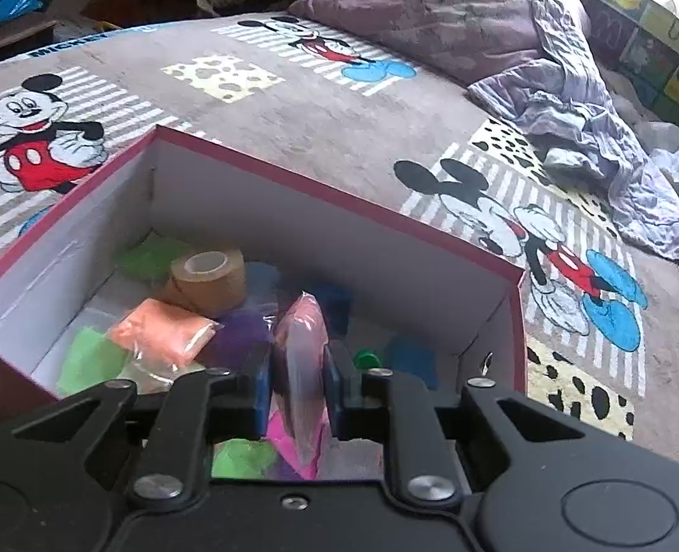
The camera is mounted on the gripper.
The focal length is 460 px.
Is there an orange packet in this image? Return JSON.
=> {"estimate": true}
